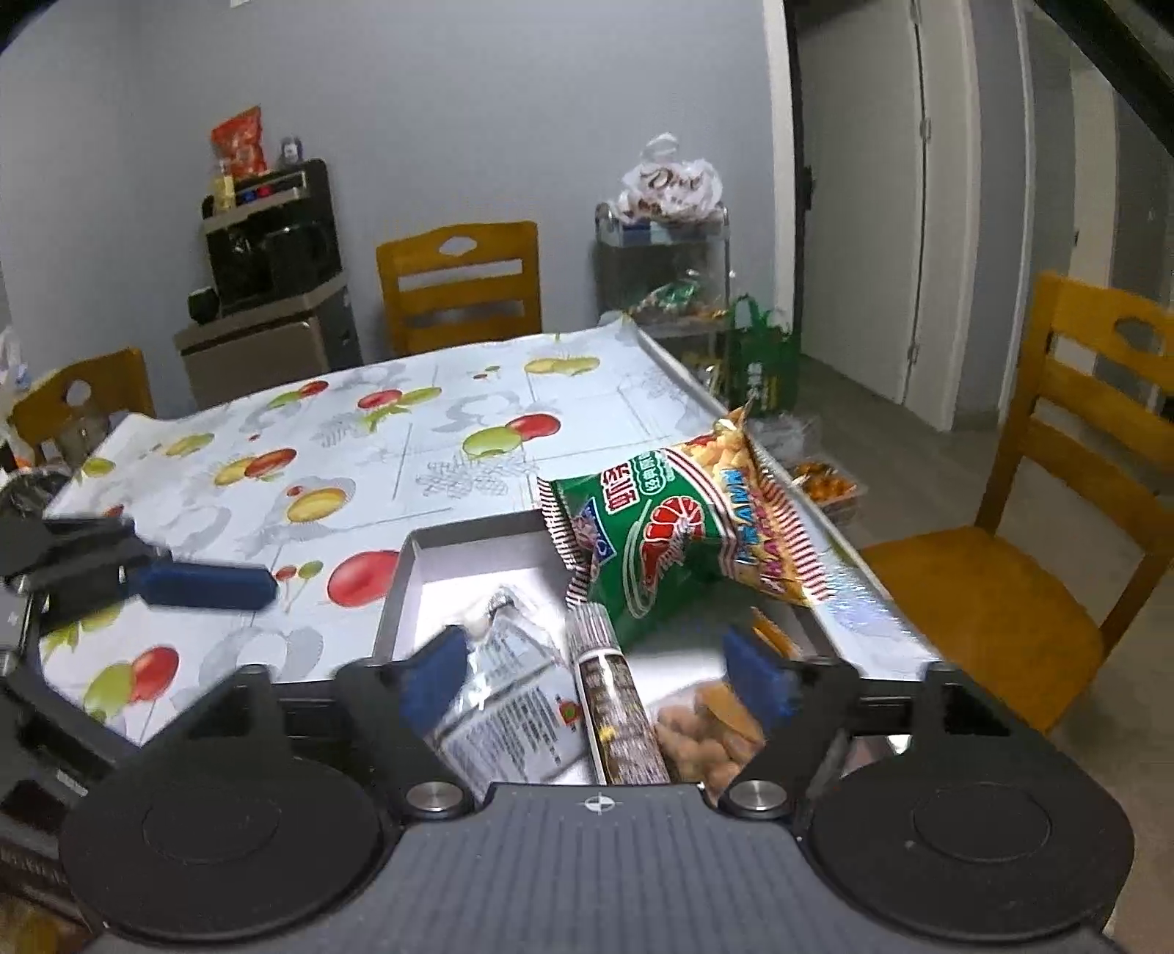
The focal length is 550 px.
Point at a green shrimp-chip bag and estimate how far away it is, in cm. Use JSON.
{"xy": [670, 521], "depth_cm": 23.1}
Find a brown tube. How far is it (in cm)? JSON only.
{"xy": [625, 753], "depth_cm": 19.0}
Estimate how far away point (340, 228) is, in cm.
129.8
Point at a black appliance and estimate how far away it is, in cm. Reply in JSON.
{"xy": [275, 246], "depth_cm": 114.5}
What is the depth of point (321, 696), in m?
0.077
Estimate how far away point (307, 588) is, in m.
0.327
